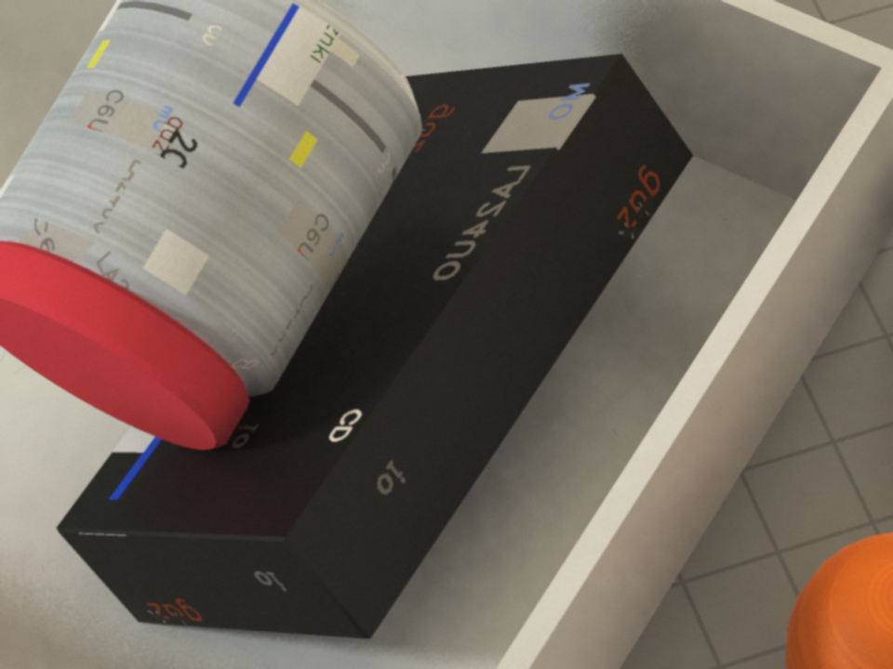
[request] The box seen at x=396, y=362 is how far from the jar seen at x=196, y=204?
A) 7cm
B) 24cm
C) 47cm
D) 13cm
[reply] A
[request] What's the range from the camera to the jar seen at x=196, y=204?
A) 166cm
B) 83cm
[reply] B
[request] How much is the distance from the surface at x=882, y=573 to the surface at x=173, y=17?
A) 22cm
B) 47cm
C) 10cm
[reply] A
[request] Work out how far the surface at x=173, y=17 is from the camera's viewpoint.
A) 44cm
B) 85cm
[reply] B
[request] Straight-line distance, the surface at x=46, y=26 to the surface at x=342, y=596?
A) 26cm
B) 14cm
[reply] A
[request] Give me the depth of the box seen at x=396, y=362.
A) 86cm
B) 126cm
C) 271cm
D) 185cm
[reply] A
